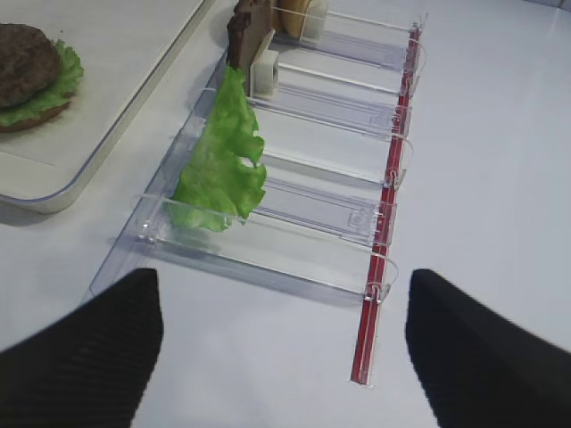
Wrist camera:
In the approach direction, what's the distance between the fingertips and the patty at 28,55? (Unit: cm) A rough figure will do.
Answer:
27 centimetres
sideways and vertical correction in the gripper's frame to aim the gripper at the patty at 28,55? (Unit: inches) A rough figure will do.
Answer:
8 inches to the left and 2 inches up
